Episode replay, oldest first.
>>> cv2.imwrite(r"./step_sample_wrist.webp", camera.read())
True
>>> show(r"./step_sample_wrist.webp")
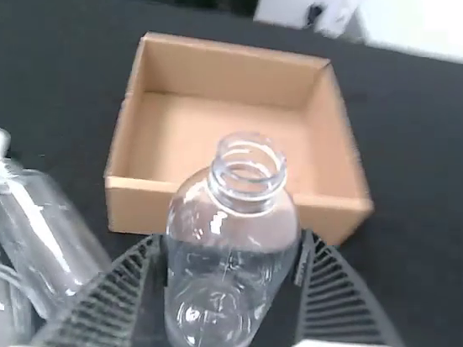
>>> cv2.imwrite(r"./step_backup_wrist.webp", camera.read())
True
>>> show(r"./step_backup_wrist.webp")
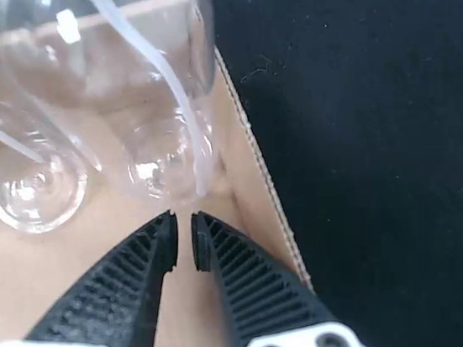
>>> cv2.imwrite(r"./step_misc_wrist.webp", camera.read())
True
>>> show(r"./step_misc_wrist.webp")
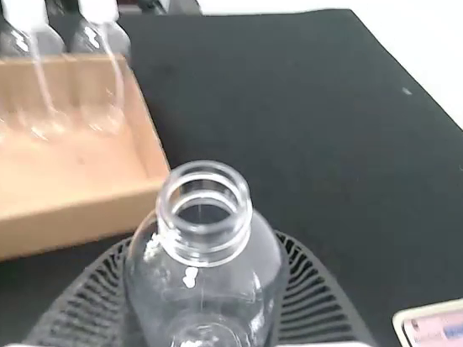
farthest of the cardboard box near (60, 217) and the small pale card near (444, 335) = small pale card
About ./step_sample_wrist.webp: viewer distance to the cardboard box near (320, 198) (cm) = 21.8
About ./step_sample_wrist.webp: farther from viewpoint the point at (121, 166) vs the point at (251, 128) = point at (251, 128)
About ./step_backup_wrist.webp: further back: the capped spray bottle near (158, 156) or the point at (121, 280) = capped spray bottle near (158, 156)
